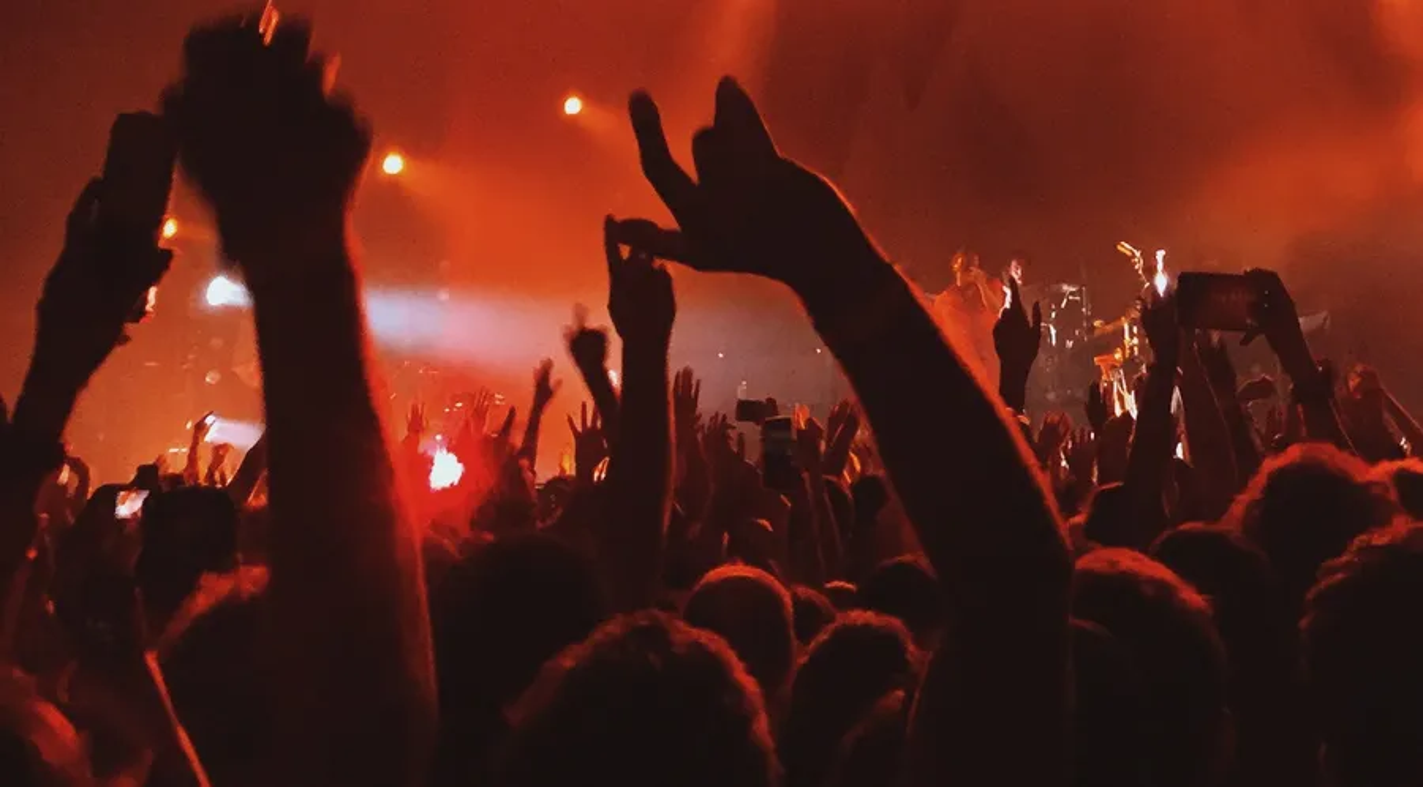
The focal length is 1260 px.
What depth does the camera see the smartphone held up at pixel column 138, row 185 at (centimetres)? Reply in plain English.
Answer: 87.5 centimetres from the camera.
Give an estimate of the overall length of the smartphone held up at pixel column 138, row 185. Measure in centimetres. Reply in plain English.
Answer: Roughly 14.5 centimetres.
